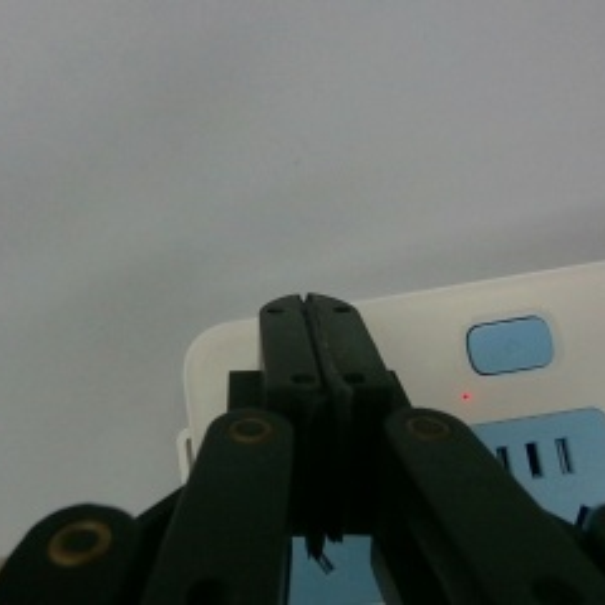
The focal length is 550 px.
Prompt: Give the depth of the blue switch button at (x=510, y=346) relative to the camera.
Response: The depth is 0.121m.

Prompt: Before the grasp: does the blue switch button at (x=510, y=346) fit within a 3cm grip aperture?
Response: yes

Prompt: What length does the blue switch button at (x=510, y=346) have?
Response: 0.018m or so.

